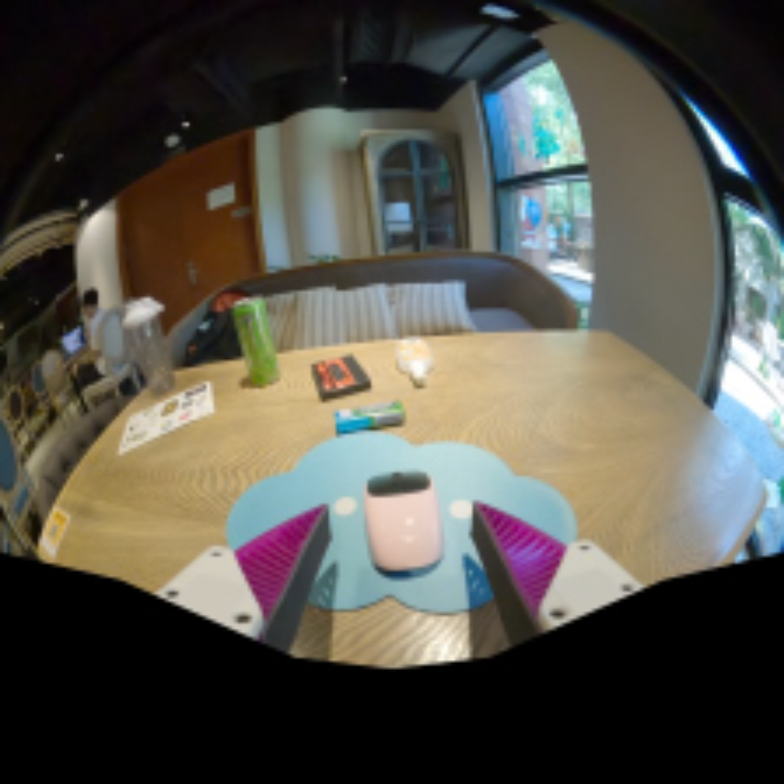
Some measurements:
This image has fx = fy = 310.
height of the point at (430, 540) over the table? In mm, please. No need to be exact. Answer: Its height is 27mm.
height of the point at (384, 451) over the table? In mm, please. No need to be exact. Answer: Its height is 0mm.
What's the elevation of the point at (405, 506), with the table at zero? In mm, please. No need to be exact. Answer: Its height is 39mm.
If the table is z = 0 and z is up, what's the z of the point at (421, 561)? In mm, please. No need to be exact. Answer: It's 19mm up.
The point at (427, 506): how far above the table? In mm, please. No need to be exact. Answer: Its height is 38mm.
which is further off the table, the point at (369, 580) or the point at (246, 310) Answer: It's the point at (246, 310).
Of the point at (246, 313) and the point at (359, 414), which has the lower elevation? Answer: The point at (359, 414) is lower.
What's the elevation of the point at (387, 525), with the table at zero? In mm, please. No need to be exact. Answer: Its height is 34mm.
